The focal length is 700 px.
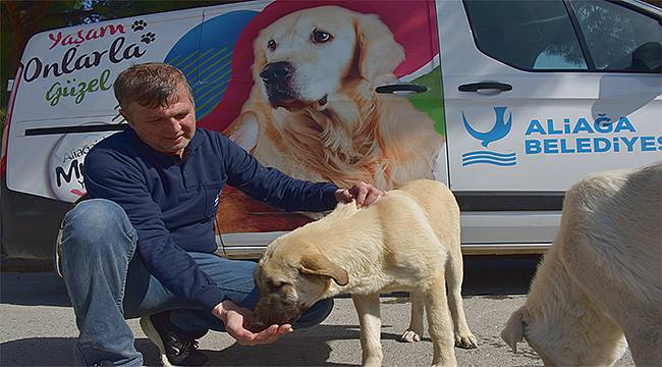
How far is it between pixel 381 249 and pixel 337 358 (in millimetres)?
909

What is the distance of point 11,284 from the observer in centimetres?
651

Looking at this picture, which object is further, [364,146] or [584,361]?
[364,146]

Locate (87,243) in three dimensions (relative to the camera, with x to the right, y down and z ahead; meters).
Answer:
(-0.95, 0.23, 2.75)

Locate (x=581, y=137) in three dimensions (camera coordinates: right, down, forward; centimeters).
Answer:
(167, -31, 471)

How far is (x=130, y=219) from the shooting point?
2957 millimetres

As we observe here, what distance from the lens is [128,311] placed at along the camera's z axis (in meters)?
3.18

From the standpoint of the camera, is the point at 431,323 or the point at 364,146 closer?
the point at 431,323

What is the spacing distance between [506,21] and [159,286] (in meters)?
3.10

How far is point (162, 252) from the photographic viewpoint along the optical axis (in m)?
2.88

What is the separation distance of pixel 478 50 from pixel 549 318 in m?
2.58

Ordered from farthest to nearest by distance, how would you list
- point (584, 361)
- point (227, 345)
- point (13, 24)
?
point (13, 24) > point (227, 345) > point (584, 361)

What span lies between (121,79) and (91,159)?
0.38 m

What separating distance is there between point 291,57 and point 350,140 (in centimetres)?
72

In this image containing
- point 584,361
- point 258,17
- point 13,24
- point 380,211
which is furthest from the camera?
point 13,24

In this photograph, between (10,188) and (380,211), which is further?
(10,188)

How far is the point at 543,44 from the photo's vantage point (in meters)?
4.89

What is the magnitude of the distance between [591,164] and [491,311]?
1185 millimetres

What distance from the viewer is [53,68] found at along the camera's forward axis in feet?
18.2

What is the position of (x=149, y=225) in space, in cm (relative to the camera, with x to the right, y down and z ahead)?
(-77, 18, 296)

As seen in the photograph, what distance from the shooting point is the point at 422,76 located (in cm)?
481

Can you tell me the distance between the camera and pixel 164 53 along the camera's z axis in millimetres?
5273

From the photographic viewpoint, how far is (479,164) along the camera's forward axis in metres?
4.74
